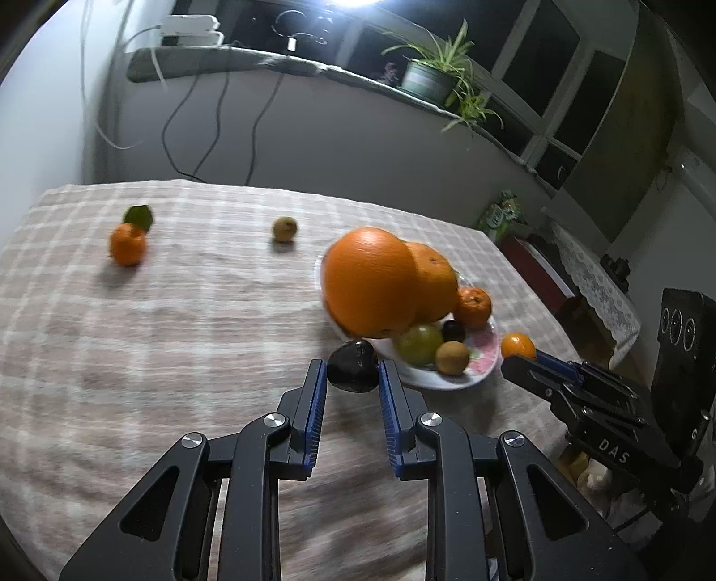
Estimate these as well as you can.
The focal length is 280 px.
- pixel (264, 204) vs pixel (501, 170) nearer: Pixel (264, 204).
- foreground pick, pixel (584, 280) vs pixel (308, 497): Pixel (308, 497).
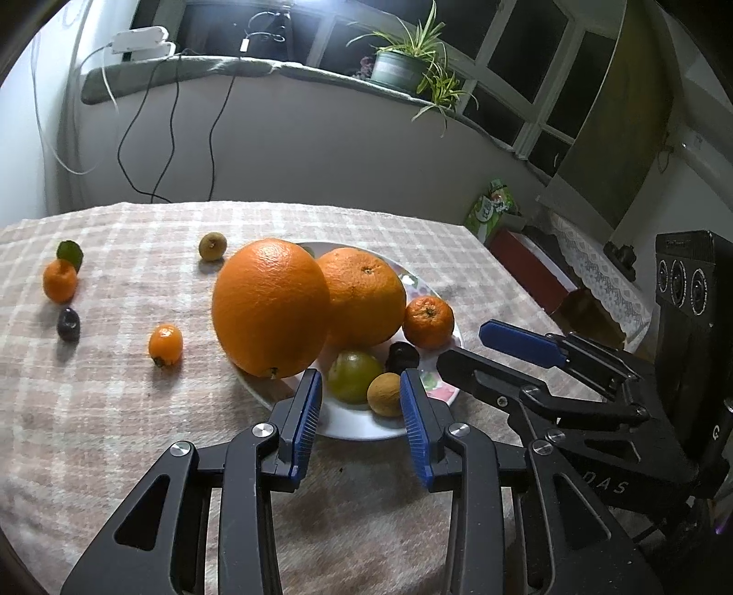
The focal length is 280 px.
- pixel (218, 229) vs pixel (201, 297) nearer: Pixel (201, 297).
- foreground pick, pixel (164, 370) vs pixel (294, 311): Pixel (294, 311).
